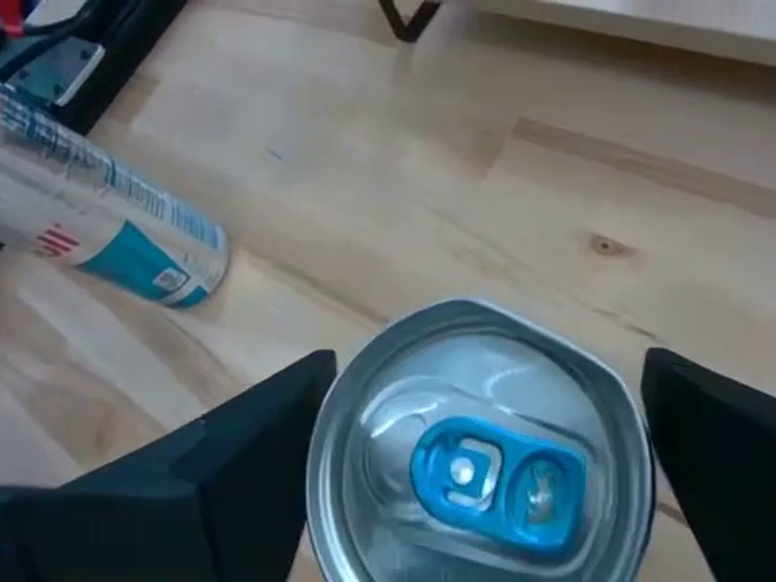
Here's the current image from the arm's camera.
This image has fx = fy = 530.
Prompt: Which side would I find the tall can located at column 34, row 186 on relative to my fingers, left or right?
Response: Pretty sure it's left.

Prompt: In the tool frame, what's the up-or-down component of the offset to the tall can located at column 34, row 186 from the tool axis? No need to be exact.
Response: Go 23 mm up.

Prompt: How far from the camera would you say the tall can located at column 34, row 186 is? No need to be exact.
Response: The tall can located at column 34, row 186 sits about 193 mm away.

Prompt: How far to the side of the end effector does the blue-topped can located at column 479, row 484 lie? No need to be exact.
Response: Best guess: 6 mm to the left.

